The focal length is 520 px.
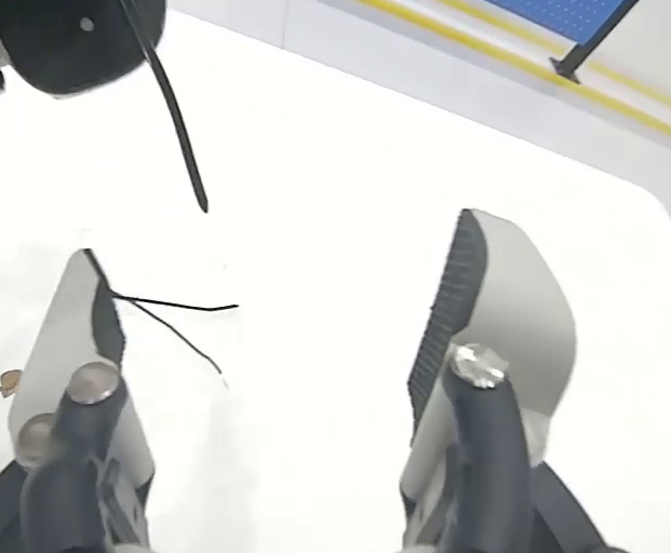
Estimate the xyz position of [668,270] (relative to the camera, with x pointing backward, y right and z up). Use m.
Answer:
(-0.546, 0.327, 0.001)

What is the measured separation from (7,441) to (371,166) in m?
0.309

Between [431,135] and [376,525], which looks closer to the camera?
[376,525]

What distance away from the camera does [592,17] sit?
2178 mm

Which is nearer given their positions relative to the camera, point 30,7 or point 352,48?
point 30,7

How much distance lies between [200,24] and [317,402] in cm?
33.6

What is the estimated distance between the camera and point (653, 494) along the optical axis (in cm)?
38.1

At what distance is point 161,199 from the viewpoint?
325 mm

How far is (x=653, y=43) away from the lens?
227.4cm

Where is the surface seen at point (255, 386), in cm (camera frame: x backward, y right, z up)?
(-29.2, -4.9, -6.3)

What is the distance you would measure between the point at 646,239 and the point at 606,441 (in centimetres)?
26.4

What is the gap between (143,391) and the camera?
26.4 cm

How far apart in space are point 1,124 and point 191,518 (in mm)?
255

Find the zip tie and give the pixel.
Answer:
(182,132)

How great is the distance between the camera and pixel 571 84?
2358 mm

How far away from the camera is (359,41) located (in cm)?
181.9

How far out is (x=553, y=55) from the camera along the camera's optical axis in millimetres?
2370

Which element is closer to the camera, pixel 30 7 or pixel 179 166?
pixel 30 7
